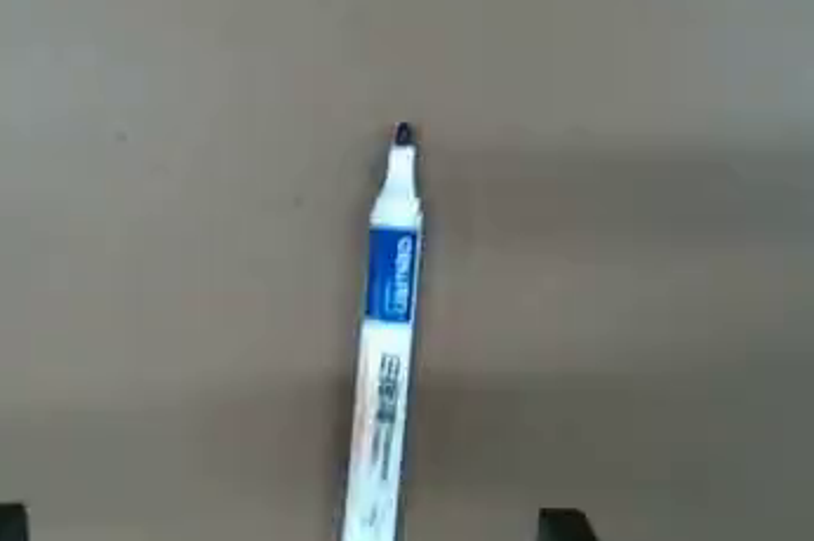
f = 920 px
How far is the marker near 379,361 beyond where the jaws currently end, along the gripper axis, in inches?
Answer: 4.4
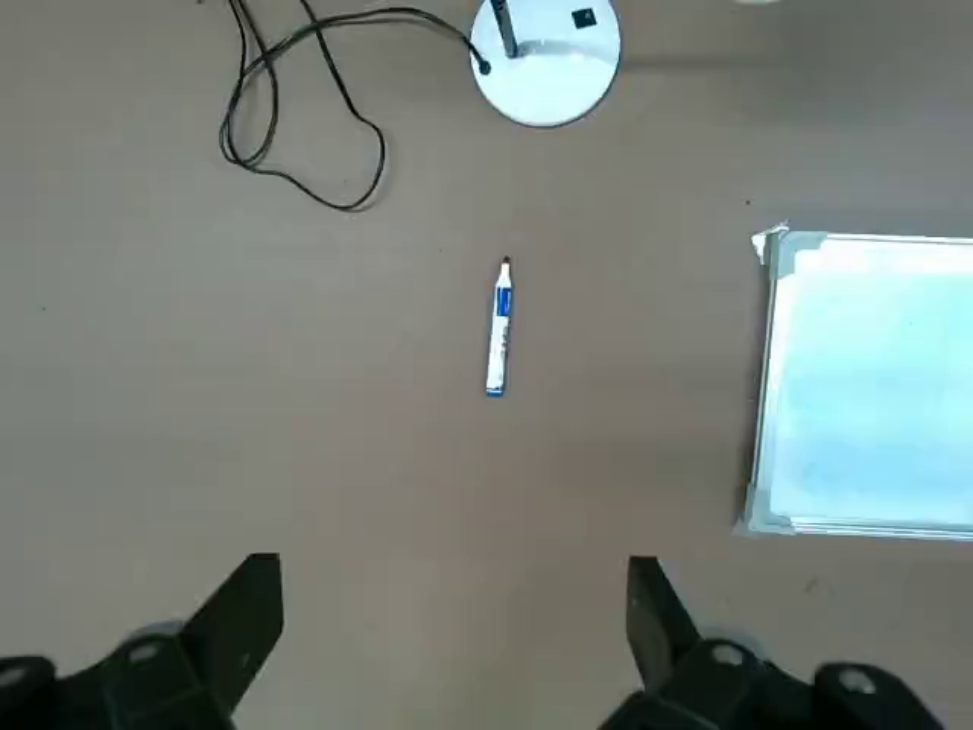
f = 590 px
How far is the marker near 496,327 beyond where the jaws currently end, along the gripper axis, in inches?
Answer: 17.1
